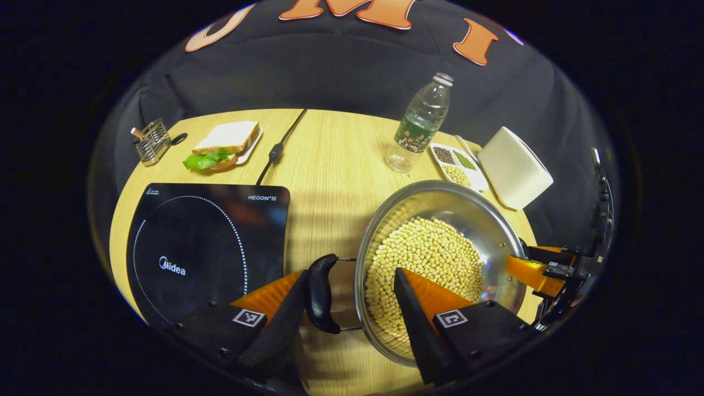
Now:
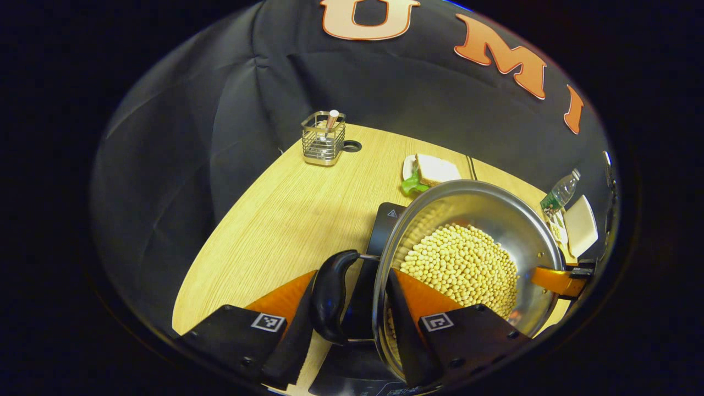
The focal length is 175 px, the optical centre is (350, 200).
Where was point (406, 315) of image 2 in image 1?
on the gripper
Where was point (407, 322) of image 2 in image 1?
on the gripper
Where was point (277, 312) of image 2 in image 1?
on the gripper
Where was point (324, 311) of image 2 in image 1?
on the gripper
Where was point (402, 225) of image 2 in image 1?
moved
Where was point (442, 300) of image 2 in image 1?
on the gripper
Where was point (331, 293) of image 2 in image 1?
on the gripper
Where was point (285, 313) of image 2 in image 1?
on the gripper
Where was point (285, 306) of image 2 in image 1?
on the gripper
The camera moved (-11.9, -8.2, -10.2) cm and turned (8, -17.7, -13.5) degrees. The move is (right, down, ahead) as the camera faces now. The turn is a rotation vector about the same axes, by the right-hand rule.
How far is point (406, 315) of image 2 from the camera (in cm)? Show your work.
Match in image 1: it moves with the camera, so can't triangulate
Depth ≈ 7.0 cm
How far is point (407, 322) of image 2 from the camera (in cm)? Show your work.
Match in image 1: it moves with the camera, so can't triangulate
Depth ≈ 6.4 cm
